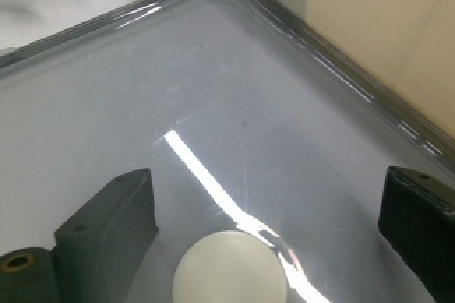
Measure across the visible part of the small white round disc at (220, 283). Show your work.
Actual size ≈ 3.5 cm
Edge pixels: (173, 283), (285, 283)
Apparent size = 285 − 173 = 112 px
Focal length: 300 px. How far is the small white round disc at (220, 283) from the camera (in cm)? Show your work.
Distance from the camera = focal length × actual size ÷ apparent size = 300 × 3.5 ÷ 112 = 9.4 cm
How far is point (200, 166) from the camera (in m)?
0.120
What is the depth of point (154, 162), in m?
0.121
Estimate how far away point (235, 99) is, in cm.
13.7
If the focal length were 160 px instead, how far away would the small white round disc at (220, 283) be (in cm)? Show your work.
Distance from the camera = focal length × actual size ÷ apparent size = 160 × 3.5 ÷ 112 = 5.0 cm
